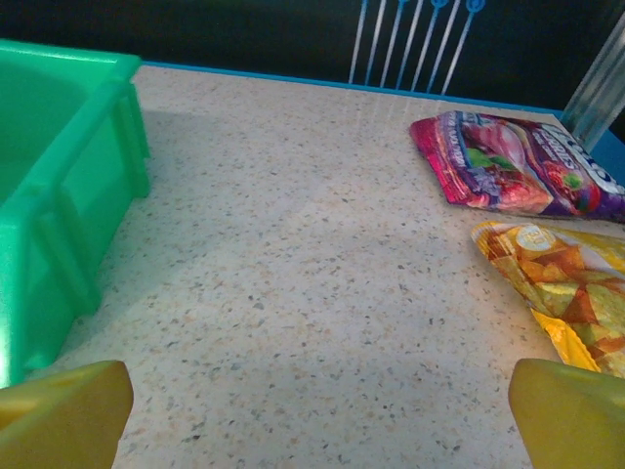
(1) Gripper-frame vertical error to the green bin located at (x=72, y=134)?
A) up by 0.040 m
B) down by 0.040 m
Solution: A
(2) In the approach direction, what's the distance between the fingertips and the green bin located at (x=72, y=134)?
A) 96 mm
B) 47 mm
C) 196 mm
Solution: A
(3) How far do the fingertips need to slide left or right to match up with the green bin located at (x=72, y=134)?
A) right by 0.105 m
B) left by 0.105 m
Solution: B
